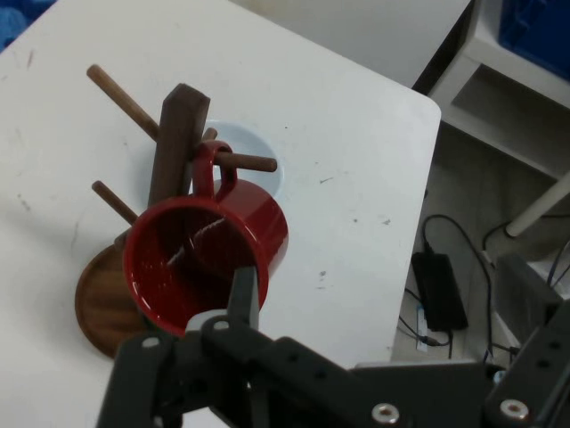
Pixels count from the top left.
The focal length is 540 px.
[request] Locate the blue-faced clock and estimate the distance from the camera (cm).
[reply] Blue-faced clock not found.
[request] Give a pixel on the red mug, and its distance along the optical axis in cm.
[reply] (209, 262), 44 cm
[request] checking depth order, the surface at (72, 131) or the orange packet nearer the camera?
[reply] No orange packet in view.
